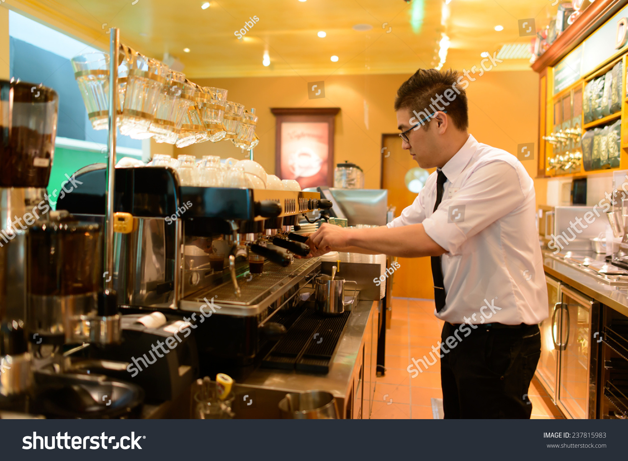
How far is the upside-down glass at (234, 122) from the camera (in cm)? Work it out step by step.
Edge pixels: (235, 102), (228, 138)
True size ≈ 15.2 cm
Size in the image = √((235 − 228)² + (138 − 102)²) = 37 px
Focal length ≈ 430 px
Depth = focal length × true size ÷ size in the image = 430 × 15.2 ÷ 37 = 176.6 cm
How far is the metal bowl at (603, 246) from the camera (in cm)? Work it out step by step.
Edge pixels: (591, 244), (618, 248)
True size ≈ 21.6 cm
Size in the image = √((618 − 591)² + (248 − 244)²) = 27 px
Depth = focal length × true size ÷ size in the image = 430 × 21.6 ÷ 27 = 344.0 cm
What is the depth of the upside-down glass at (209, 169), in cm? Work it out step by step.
Edge pixels: (211, 155), (211, 186)
True size ≈ 9.1 cm
Size in the image = 186 − 155 = 31 px
Depth = focal length × true size ÷ size in the image = 430 × 9.1 ÷ 31 = 126.2 cm
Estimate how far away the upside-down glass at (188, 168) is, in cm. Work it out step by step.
Edge pixels: (185, 154), (189, 185)
True size ≈ 9.2 cm
Size in the image = √((189 − 185)² + (185 − 154)²) = 31 px
Depth = focal length × true size ÷ size in the image = 430 × 9.2 ÷ 31 = 127.6 cm
